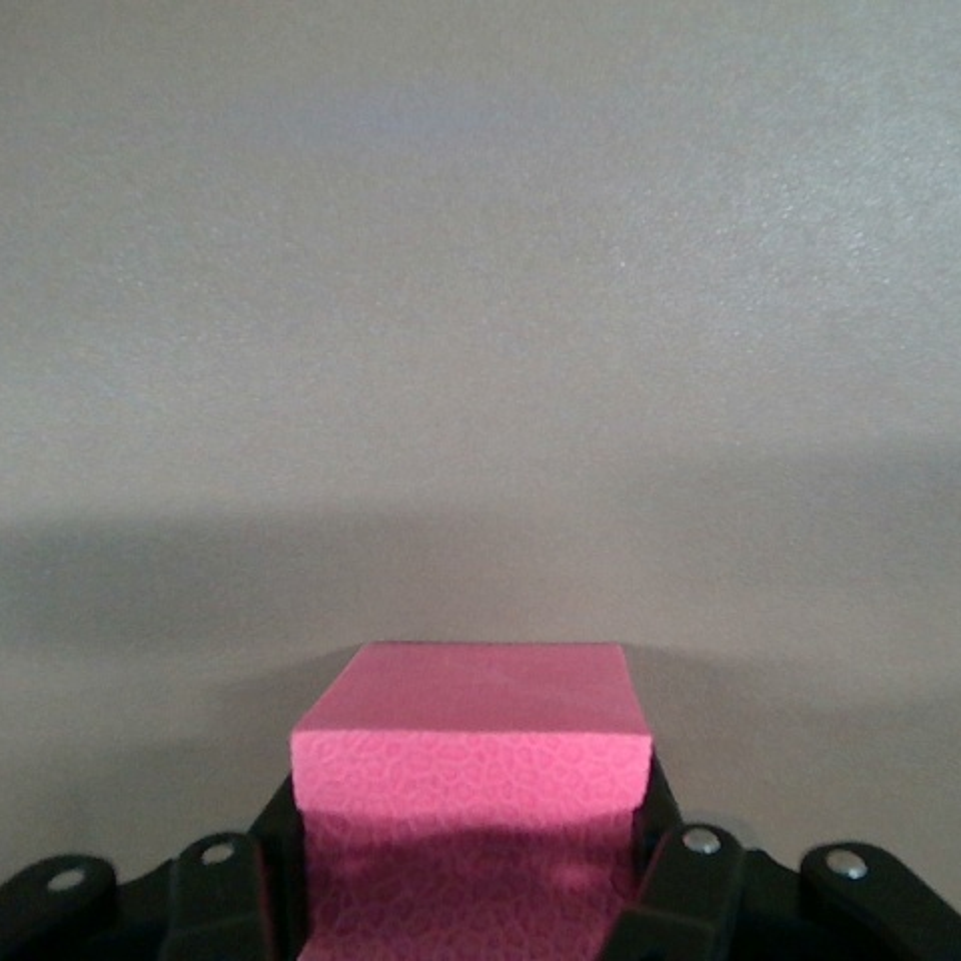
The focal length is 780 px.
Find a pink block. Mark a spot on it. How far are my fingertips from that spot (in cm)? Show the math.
Where the fingertips would meet: pixel (482, 765), depth ≈ 16.4 cm
Pink block: pixel (473, 775), depth ≈ 12.6 cm
Ahead = object depth - fingertip depth = 12.6 - 16.4 = -3.8 cm
Right of the fingertips ≈ 0.1 cm
Down from the fingertips ≈ -1.2 cm
Distance = sqrt(ahead^2 + right^2 + down^2) = sqrt((-3.8)^2 + 0.1^2 + (-1.2)^2) = 4.0 cm
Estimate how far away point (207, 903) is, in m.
0.099
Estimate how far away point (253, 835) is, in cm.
11.9
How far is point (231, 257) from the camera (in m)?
0.167
